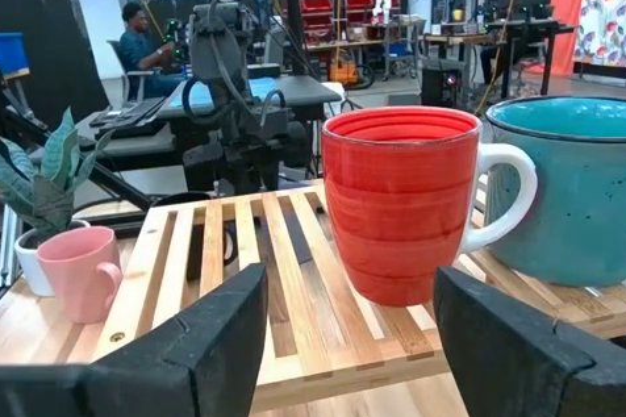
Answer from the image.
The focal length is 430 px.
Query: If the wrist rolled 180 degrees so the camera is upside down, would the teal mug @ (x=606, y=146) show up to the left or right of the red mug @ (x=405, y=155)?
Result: Left
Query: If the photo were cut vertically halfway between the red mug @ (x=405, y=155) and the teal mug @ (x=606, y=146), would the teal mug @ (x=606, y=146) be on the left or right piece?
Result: Right
